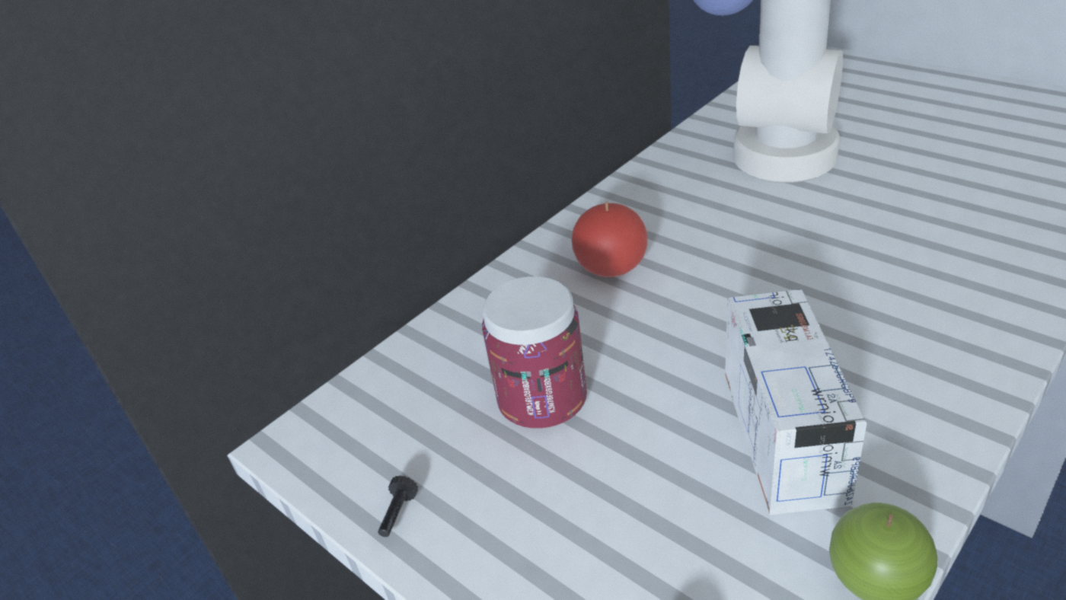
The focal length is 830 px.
extra depth of point <968, 562> over the bolt located at <400, 494>: 85 cm
the box located at <792, 403> depth estimate: 60 cm
proximity winner point <245, 91> vs point <660, 588>: point <660, 588>
range to the jar located at <534, 352>: 67 cm
measured depth of point <54, 413>: 217 cm
which farther point <177, 278> vs point <355, 317>: point <355, 317>
Euclidean the box located at <792, 403>–the bolt located at <400, 494>: 32 cm
